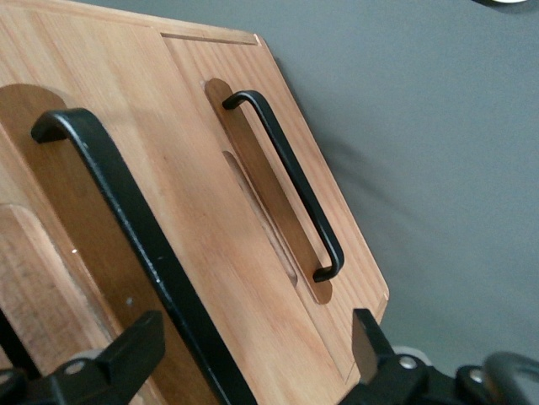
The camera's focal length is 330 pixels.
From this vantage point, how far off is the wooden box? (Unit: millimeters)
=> 213
